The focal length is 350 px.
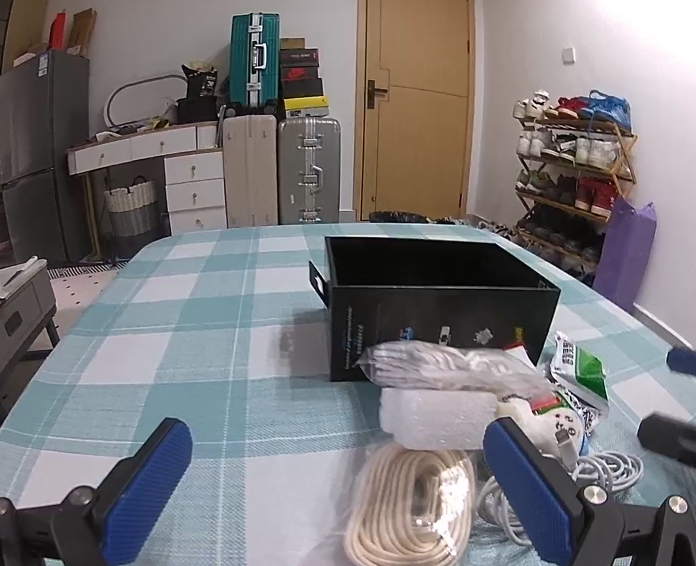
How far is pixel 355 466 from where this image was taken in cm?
17.1

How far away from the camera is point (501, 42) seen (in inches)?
74.52

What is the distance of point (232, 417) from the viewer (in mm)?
200

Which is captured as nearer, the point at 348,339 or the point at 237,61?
the point at 348,339

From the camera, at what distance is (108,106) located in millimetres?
1702

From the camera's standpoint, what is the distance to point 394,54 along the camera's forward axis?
6.845ft

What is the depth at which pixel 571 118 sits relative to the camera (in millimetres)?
1231

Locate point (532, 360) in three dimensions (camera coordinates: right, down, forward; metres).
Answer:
(0.145, 0.057, 0.242)

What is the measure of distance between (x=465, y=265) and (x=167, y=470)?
308mm

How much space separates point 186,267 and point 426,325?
35.6 centimetres

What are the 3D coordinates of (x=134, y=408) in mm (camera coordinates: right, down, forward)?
(-147, 83, 196)

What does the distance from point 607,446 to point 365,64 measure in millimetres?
2515

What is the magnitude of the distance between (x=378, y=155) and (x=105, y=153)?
70.53 inches

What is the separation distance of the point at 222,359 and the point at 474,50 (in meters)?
2.847

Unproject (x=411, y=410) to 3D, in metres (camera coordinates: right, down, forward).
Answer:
(0.024, 0.047, 0.122)

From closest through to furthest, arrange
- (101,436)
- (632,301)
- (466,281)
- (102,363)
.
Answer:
(101,436) → (102,363) → (466,281) → (632,301)

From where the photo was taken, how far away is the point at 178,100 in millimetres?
1603

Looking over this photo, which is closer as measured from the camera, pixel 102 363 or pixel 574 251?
pixel 102 363

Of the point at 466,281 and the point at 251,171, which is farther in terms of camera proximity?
the point at 251,171

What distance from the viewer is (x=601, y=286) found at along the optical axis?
1.200 metres

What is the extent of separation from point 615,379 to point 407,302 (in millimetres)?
220

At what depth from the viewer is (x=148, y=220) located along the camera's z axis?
5.920 ft

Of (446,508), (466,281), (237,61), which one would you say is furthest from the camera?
(237,61)
